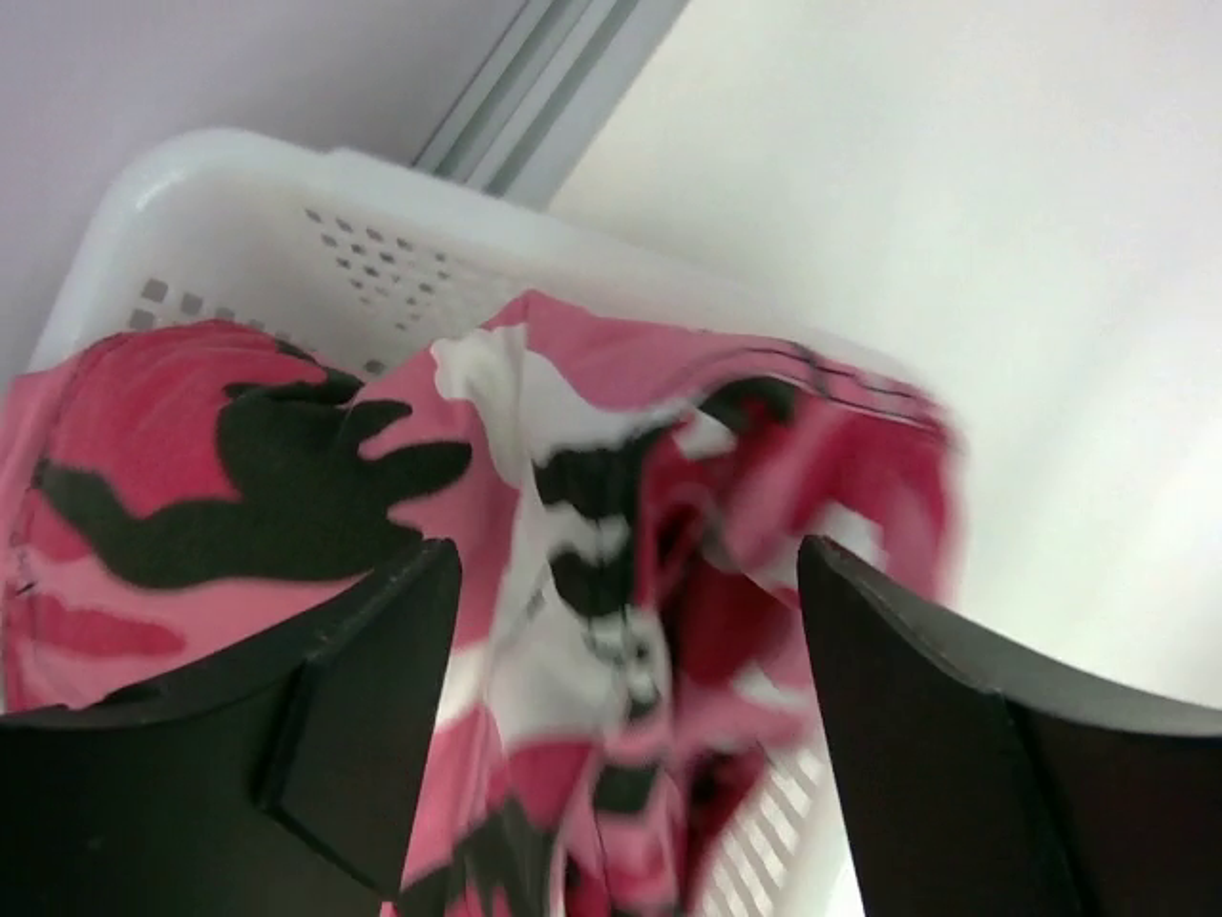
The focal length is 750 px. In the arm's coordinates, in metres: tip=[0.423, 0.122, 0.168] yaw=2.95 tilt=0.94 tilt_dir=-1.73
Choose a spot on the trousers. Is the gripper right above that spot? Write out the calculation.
Trousers: pixel (573, 516)
Where the gripper would land: (625, 555)
Gap right in the picture: about -0.012 m
Gap up in the picture: about 0.008 m
Picture right, in the arm's axes = (cos(yaw), sin(yaw)) = (cos(2.95), sin(2.95)) = (-0.982, 0.190)
Picture up, in the arm's axes = (-sin(yaw), cos(yaw)) = (-0.190, -0.982)
Move = gap right * picture right + gap up * picture up = -0.012 * (-0.982, 0.190) + 0.008 * (-0.190, -0.982) = (0.010, -0.010) m
New position = tip + move = (0.423, 0.122) + (0.010, -0.010) = (0.433, 0.112) m
Length of the move = sqrt(0.010^2 + (-0.010)^2) = 0.014 m
Lined up (within 0.02 m)? 0.014 < 0.02, so yes
